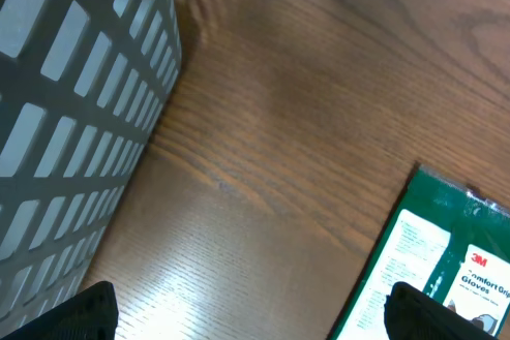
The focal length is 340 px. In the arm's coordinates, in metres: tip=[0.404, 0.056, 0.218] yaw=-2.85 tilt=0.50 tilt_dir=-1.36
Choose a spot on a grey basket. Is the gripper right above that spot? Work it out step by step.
Grey basket: at (49, 67)
Going straight down, the gripper lands at: (240, 226)
Offset right in the image: about -0.065 m
Offset up in the image: about 0.071 m
Image right, in the arm's axes = (cos(yaw), sin(yaw)) = (cos(-2.85), sin(-2.85)) = (-0.958, -0.287)
Image up, in the arm's axes = (-sin(yaw), cos(yaw)) = (0.287, -0.958)
Move = offset right * image right + offset up * image up = -0.065 * (-0.958, -0.287) + 0.071 * (0.287, -0.958) = (0.083, -0.049) m
New position = tip + move = (0.404, 0.056) + (0.083, -0.049) = (0.487, 0.007) m
Length of the move = sqrt(0.083^2 + (-0.049)^2) = 0.096 m
Lined up (within 0.02 m)? 0.096 >= 0.02, so no
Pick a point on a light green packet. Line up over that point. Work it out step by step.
Light green packet: at (458, 247)
Going straight down, the gripper lands at: (240, 226)
Offset right in the image: about 0.206 m
Offset up in the image: about -0.017 m
Image right, in the arm's axes = (cos(yaw), sin(yaw)) = (cos(-2.85), sin(-2.85)) = (-0.958, -0.287)
Image up, in the arm's axes = (-sin(yaw), cos(yaw)) = (0.287, -0.958)
Move = offset right * image right + offset up * image up = 0.206 * (-0.958, -0.287) + (-0.017) * (0.287, -0.958) = (-0.202, -0.043) m
New position = tip + move = (0.404, 0.056) + (-0.202, -0.043) = (0.202, 0.013) m
Length of the move = sqrt((-0.202)^2 + (-0.043)^2) = 0.207 m
Already lined up (within 0.02 m)? 0.207 >= 0.02, so no
